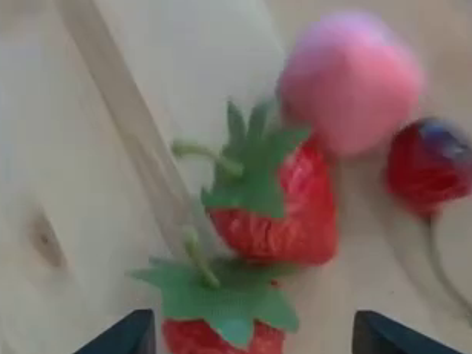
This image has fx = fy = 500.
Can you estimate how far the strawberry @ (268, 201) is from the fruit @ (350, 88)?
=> 3.3cm.
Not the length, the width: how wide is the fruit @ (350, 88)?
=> 3.3cm.
